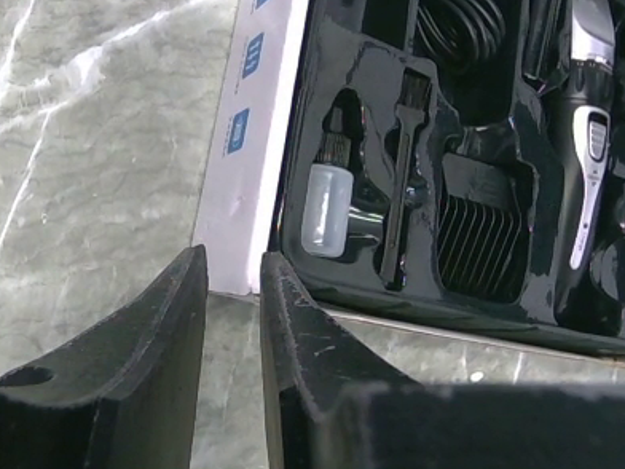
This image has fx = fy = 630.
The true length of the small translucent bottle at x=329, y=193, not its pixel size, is 5.4 cm.
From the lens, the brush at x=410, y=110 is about 23.9 cm away.
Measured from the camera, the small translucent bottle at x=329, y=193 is 21.9 cm away.
